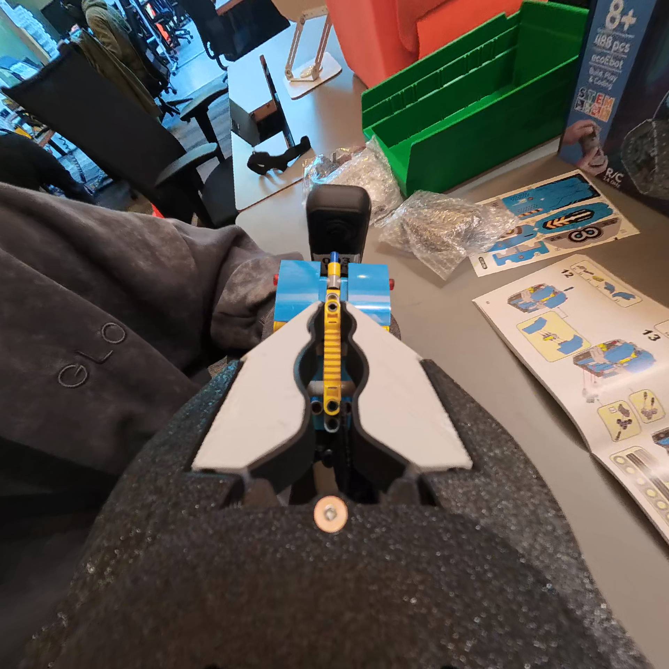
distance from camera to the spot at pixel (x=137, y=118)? 108.6 centimetres.
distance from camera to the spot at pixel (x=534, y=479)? 6.1 centimetres.
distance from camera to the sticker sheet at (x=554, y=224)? 35.5 centimetres.
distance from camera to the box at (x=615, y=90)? 29.3 centimetres.
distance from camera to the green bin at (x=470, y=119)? 35.7 centimetres.
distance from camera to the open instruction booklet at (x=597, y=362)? 25.5 centimetres.
